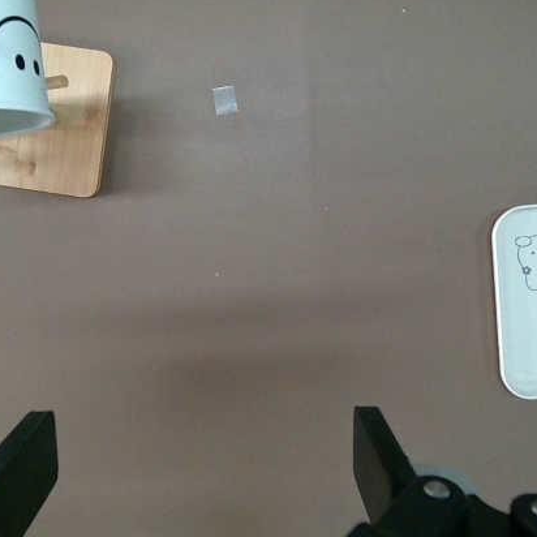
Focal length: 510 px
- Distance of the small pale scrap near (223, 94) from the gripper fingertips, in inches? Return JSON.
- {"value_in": 17.4}
